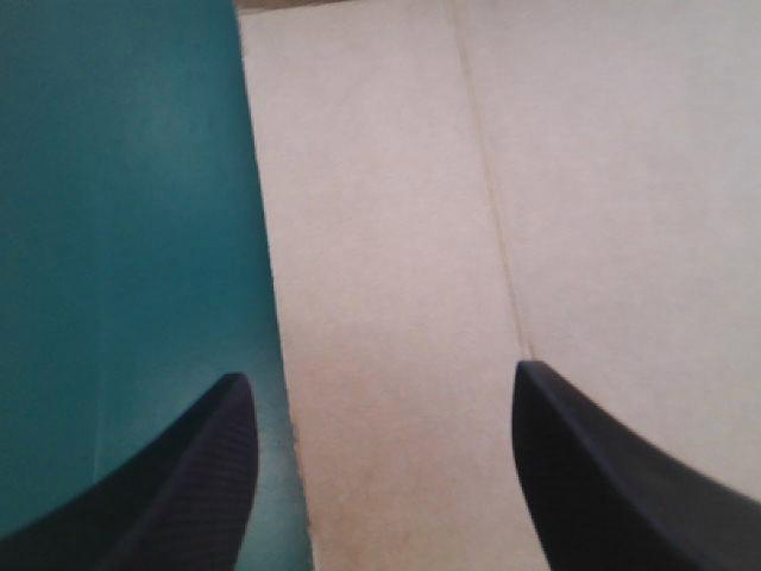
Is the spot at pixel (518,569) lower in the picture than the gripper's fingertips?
Yes

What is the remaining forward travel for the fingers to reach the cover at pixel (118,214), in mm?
Approx. 181 mm

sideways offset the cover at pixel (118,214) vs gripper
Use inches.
Left: 5.0 in

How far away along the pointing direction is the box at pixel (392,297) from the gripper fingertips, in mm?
Approx. 138 mm

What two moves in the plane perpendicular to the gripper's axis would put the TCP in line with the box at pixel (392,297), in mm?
Right: 7 mm / down: 39 mm

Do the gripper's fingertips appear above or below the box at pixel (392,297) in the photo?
Below

